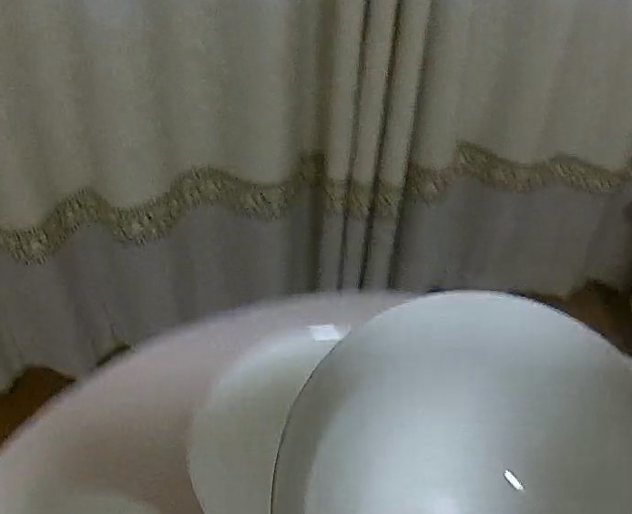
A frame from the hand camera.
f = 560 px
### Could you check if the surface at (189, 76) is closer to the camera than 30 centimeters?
No

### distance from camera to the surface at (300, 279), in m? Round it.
1.00 meters

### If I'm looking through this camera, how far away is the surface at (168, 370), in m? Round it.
0.29 meters

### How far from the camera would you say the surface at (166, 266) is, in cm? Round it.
88 centimeters

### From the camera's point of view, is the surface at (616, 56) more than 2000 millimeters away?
No

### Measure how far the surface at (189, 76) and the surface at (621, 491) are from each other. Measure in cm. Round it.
70 centimeters

